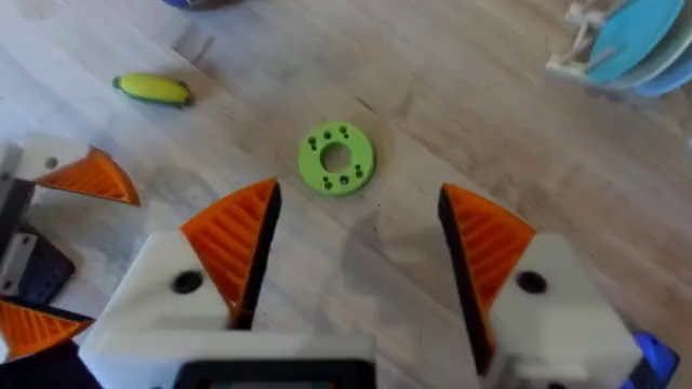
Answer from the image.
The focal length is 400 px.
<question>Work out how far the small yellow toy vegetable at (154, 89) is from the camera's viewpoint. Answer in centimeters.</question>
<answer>48.6 centimeters.</answer>
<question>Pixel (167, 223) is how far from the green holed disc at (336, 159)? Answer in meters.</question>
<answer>0.226 meters.</answer>
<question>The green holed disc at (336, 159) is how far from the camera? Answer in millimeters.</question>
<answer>483 millimeters.</answer>
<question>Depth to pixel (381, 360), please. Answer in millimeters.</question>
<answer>457 millimeters.</answer>
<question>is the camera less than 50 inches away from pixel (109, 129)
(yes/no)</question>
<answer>Yes.</answer>
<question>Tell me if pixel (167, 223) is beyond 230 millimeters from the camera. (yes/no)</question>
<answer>Yes.</answer>
